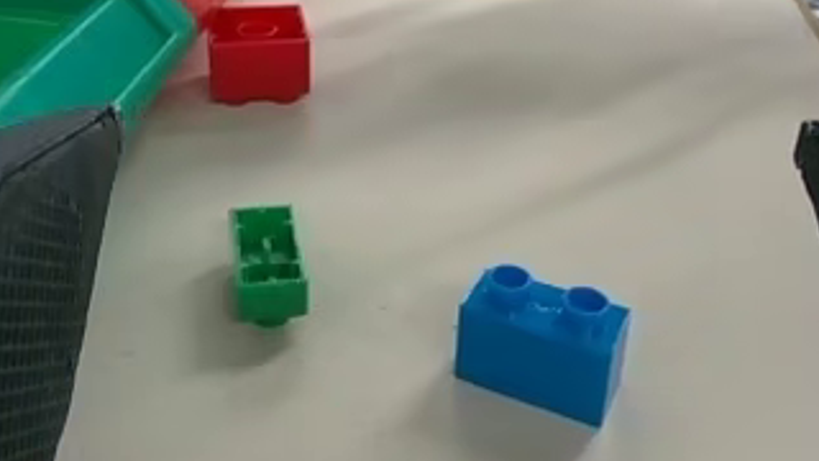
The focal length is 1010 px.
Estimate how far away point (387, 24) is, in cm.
39.0
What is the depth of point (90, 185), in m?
0.09
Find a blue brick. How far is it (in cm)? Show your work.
Location: (536, 341)
Opposite edges: (458, 312), (621, 366)
Span in pixels = sqrt((621 - 458)**2 + (366 - 312)**2) = 172 px
True span ~ 3.5 cm
Depth = focal length * true span / span in pixels = 1010 * 3.5 / 172 = 20.6 cm
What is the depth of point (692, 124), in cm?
32.1
